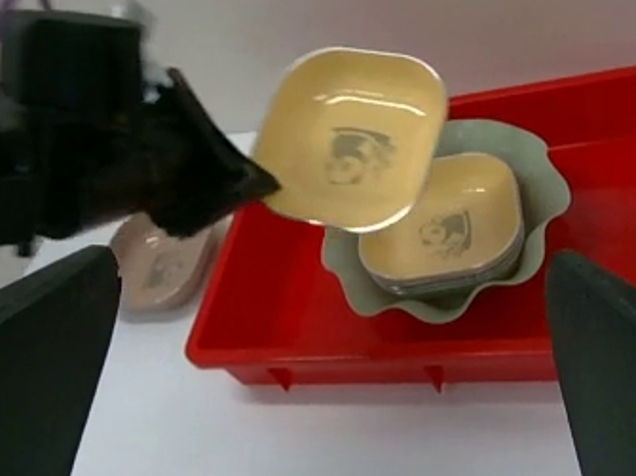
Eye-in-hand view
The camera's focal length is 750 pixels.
### How much more must the gripper move forward for its fingers to be level with the yellow dish seen at (354, 120)?
(A) 1286 millimetres
(B) 329 millimetres
(C) 650 millimetres
B

